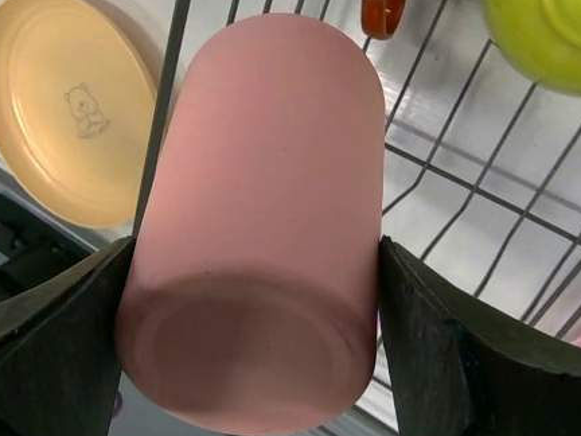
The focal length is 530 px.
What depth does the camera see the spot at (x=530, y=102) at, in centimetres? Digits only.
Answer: 29.3
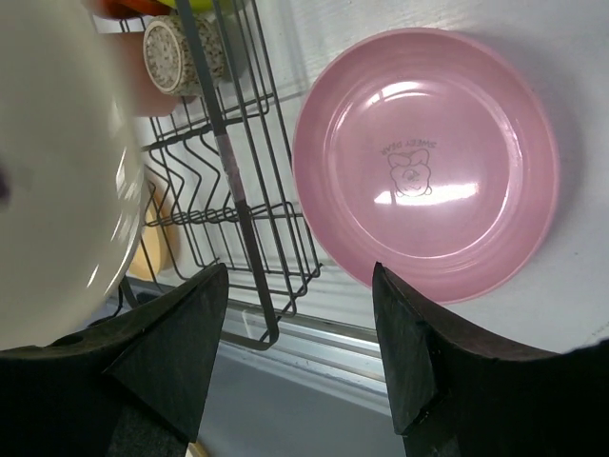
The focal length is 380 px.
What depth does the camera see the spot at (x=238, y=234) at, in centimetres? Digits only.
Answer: 45.3
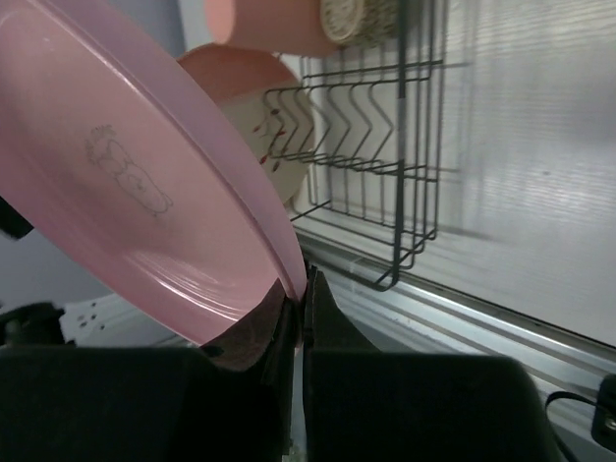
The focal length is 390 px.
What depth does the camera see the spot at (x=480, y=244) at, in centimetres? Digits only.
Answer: 37.9
